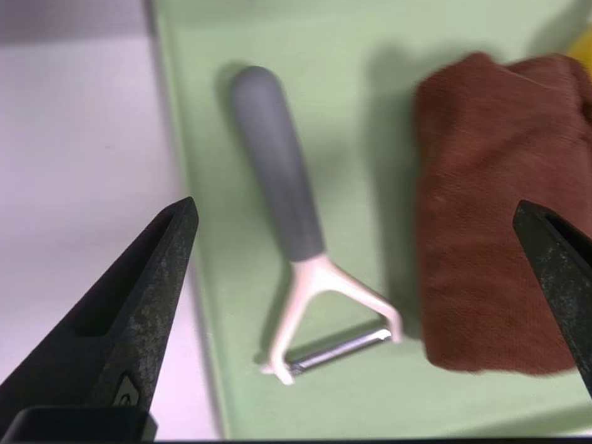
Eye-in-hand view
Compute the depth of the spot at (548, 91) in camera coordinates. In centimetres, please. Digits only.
13.9

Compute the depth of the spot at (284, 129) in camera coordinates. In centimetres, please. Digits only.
17.2

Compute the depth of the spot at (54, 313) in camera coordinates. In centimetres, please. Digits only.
19.1

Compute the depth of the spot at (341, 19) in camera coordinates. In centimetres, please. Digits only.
18.5

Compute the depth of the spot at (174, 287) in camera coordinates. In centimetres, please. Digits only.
10.5

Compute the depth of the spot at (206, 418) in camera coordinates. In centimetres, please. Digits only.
20.2

